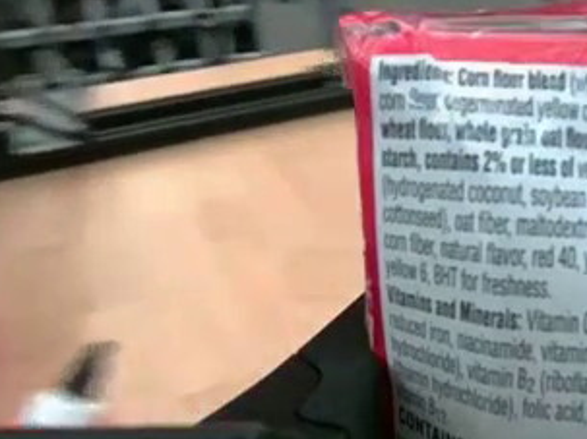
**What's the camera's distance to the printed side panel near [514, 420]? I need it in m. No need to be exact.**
Approximately 0.07 metres.

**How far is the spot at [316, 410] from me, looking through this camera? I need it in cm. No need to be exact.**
It's 6 centimetres away.

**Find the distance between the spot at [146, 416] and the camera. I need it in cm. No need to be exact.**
The depth is 37 centimetres.

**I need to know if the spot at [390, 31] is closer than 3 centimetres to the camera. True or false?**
False.

